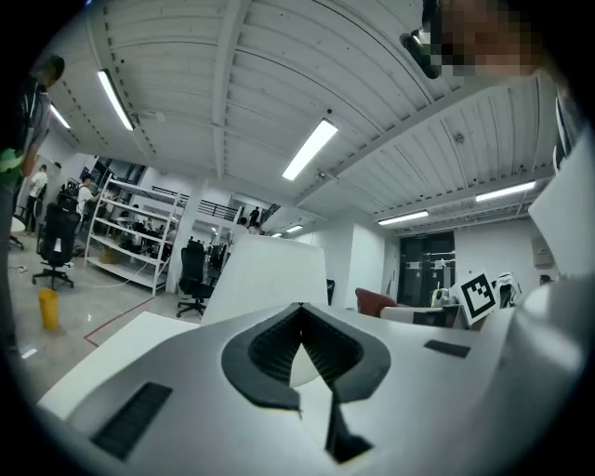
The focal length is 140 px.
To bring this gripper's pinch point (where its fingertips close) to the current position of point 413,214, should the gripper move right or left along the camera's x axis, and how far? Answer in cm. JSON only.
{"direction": "right", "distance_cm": 240.3}

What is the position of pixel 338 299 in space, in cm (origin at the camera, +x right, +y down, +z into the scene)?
(97.3, 154.9, 313.8)

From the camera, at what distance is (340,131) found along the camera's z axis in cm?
162.2

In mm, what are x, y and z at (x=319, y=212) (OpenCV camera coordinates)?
(649, -723, 4285)

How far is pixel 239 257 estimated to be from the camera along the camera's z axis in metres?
0.18

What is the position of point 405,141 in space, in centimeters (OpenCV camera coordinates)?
(150.5, -132.0, 146.0)

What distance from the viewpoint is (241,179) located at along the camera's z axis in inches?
126.44

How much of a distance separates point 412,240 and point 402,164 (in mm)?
3045

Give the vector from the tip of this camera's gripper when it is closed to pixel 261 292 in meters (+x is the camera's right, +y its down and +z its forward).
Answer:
(-0.053, 0.017, 0.053)

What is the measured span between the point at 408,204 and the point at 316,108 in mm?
2942

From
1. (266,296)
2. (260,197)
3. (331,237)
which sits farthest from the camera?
(331,237)

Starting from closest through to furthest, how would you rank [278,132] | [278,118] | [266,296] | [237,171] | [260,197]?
[266,296] → [278,118] → [278,132] → [237,171] → [260,197]

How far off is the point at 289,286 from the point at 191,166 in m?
3.96

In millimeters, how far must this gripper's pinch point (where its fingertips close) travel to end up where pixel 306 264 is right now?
90

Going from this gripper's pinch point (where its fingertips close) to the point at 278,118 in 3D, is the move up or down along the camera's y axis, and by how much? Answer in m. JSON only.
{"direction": "up", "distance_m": 1.655}

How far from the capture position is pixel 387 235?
4009 millimetres

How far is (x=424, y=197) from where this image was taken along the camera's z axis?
2.42 m

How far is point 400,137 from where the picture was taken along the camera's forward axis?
1284mm

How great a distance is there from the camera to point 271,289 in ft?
0.55

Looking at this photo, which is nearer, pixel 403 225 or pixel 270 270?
pixel 270 270

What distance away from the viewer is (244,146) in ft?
7.07

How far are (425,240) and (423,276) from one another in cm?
109.9

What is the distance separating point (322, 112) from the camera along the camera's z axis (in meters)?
1.40

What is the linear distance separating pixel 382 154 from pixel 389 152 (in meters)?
0.10

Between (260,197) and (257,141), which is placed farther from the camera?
(260,197)

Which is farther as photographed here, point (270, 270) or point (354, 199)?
point (354, 199)

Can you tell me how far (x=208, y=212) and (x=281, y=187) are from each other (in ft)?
16.31
